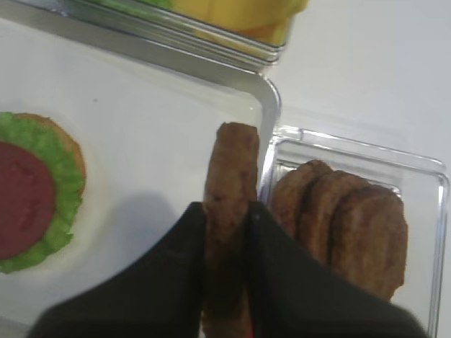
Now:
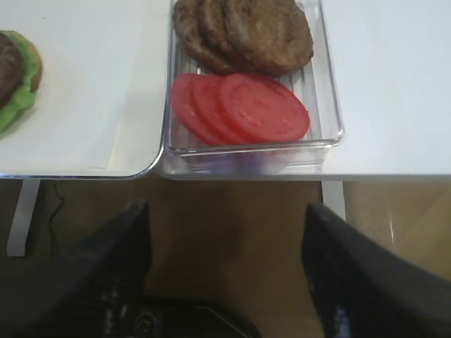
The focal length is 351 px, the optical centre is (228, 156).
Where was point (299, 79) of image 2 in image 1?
hidden
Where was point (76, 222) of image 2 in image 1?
hidden
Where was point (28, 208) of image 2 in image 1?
out of view
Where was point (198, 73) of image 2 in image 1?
hidden
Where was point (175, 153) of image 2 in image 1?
out of view
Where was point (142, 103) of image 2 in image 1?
hidden
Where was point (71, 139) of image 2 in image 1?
hidden
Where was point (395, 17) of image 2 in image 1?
out of view
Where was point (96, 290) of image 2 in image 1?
on the gripper
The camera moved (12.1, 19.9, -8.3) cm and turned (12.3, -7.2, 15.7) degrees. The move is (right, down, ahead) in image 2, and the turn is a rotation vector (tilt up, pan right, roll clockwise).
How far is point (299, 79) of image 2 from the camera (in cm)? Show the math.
Same point in image 1: hidden, so can't triangulate
Depth ≈ 32.5 cm
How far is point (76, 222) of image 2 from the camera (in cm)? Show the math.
Same point in image 1: hidden, so can't triangulate
Depth ≈ 119.1 cm
